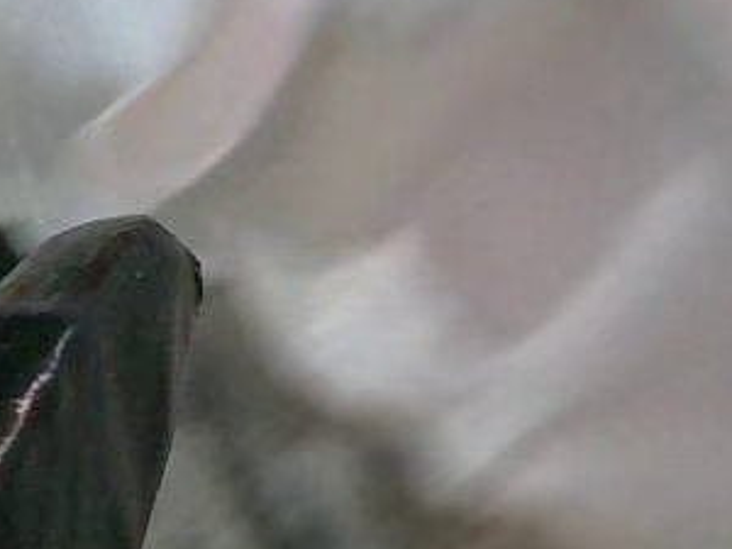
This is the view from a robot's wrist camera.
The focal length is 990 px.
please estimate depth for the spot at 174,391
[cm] 9.8 centimeters
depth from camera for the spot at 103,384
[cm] 7.9 centimeters
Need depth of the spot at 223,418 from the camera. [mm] 768 millimeters
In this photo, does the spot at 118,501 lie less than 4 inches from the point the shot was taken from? Yes
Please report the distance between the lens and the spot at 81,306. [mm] 79 millimeters
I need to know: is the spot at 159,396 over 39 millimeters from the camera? Yes
